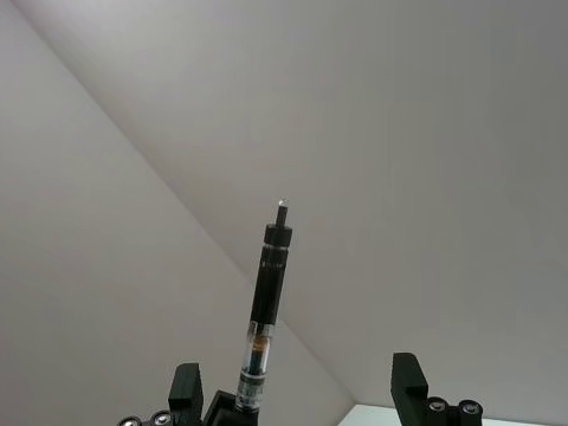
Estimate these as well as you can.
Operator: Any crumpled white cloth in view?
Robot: No.
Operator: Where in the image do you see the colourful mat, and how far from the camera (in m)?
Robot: No colourful mat in view.
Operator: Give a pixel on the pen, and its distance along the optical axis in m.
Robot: (262, 307), 0.178 meters
